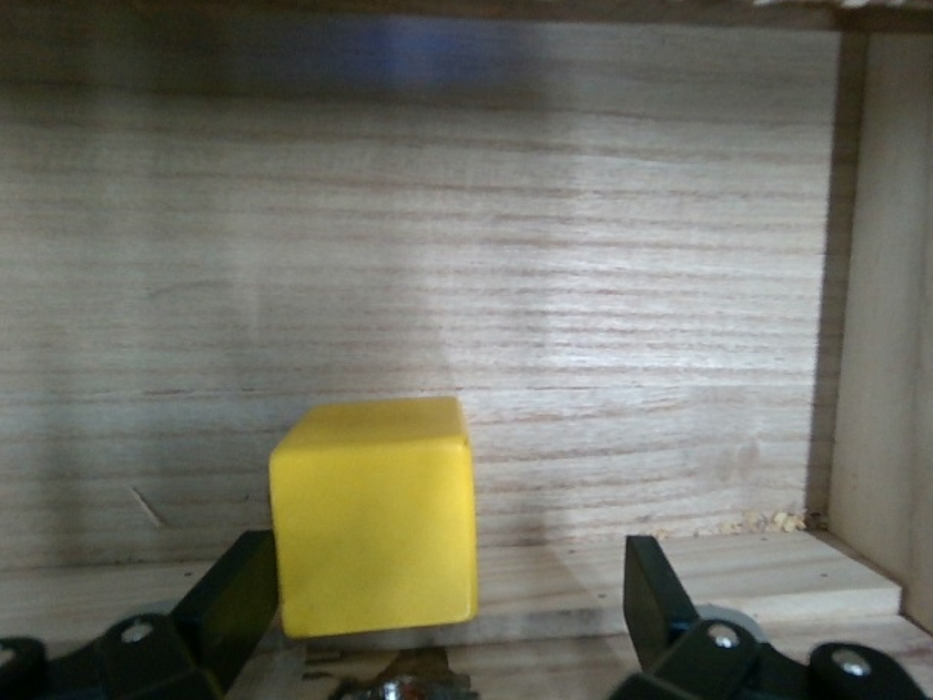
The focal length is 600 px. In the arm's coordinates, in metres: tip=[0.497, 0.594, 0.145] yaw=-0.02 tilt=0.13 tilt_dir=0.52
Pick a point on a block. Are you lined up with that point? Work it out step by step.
Block: pixel (373, 516)
Spot straight below the gripper: (455, 550)
Offset right in the image ≈ -0.020 m
Offset up in the image ≈ 0.017 m
Image right, in the arm's axes = (cos(yaw), sin(yaw)) = (cos(-0.02), sin(-0.02)) = (1.000, -0.020)
Image up, in the arm's axes = (-sin(yaw), cos(yaw)) = (0.020, 1.000)
Move = offset right · image right + offset up · image up = -0.020 · (1.000, -0.020) + 0.017 · (0.020, 1.000) = (-0.020, 0.017) m
New position = tip + move = (0.497, 0.594) + (-0.020, 0.017) = (0.477, 0.611) m
Length of the move = √((-0.020)² + 0.017²) = 0.026 m
Lined up (within 0.02 m)? 0.026 ≥ 0.02, so no
